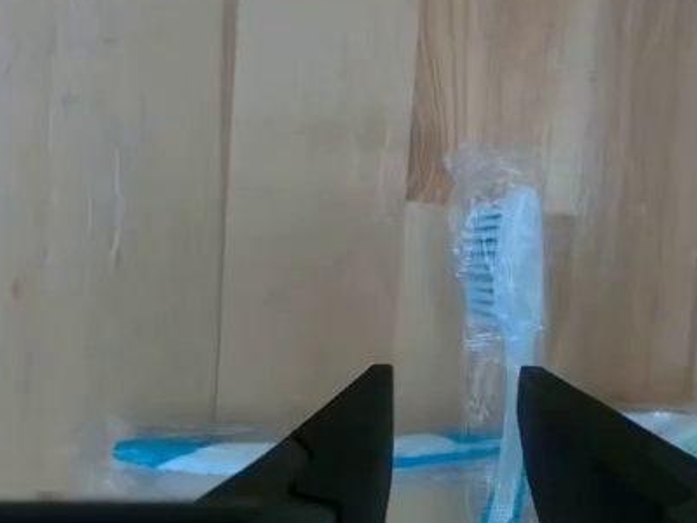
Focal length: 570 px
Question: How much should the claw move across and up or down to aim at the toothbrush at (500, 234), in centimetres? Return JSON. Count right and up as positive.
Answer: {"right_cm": 1.4, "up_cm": 1.9}

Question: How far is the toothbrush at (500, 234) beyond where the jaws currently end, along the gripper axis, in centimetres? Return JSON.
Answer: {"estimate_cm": 4.1}

